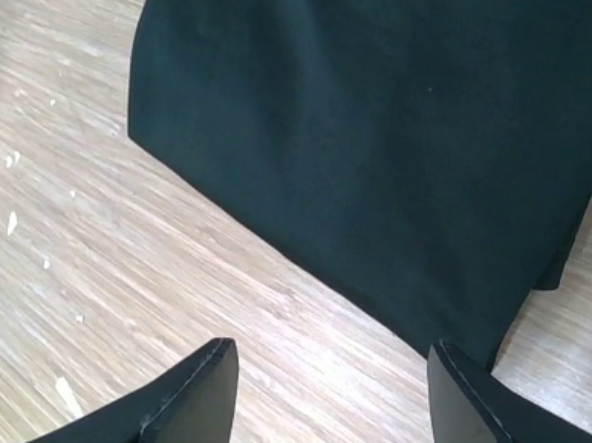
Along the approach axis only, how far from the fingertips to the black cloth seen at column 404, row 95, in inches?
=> About 4.9 inches
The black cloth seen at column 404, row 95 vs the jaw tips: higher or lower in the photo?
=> Higher
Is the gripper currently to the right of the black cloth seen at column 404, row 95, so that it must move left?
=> No
